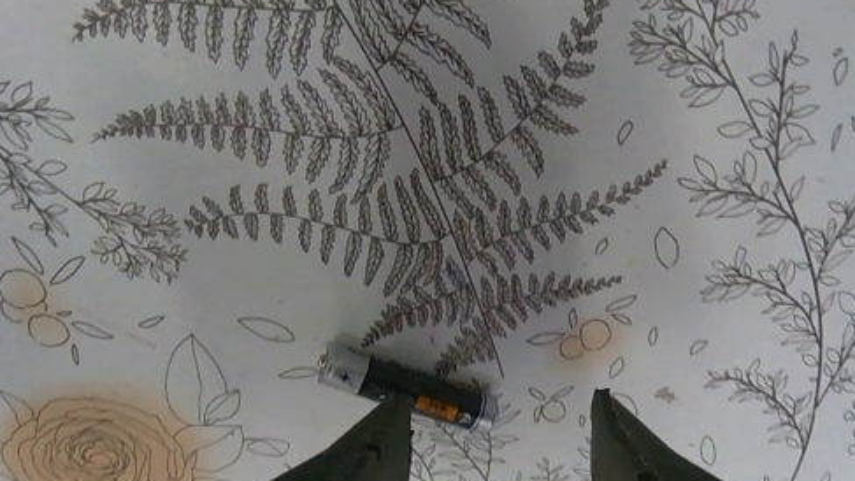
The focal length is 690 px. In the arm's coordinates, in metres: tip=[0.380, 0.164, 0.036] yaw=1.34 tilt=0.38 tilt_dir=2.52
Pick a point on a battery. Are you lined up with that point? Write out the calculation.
Battery: pixel (352, 371)
Spot straight below the gripper: (488, 357)
Gap right in the picture ~ -0.031 m
Gap up in the picture ~ 0.004 m
Picture right, in the arm's axes = (cos(yaw), sin(yaw)) = (cos(1.34), sin(1.34)) = (0.229, 0.973)
Picture up, in the arm's axes = (-sin(yaw), cos(yaw)) = (-0.973, 0.229)
Move = gap right * picture right + gap up * picture up = -0.031 * (0.229, 0.973) + 0.004 * (-0.973, 0.229) = (-0.011, -0.029) m
Target = tip + move = (0.380, 0.164) + (-0.011, -0.029) = (0.369, 0.135) m
Distance to move = sqrt((-0.011)**2 + (-0.029)**2) = 0.031 m
Lined up (within 0.02 m)? 0.031 >= 0.02, so no
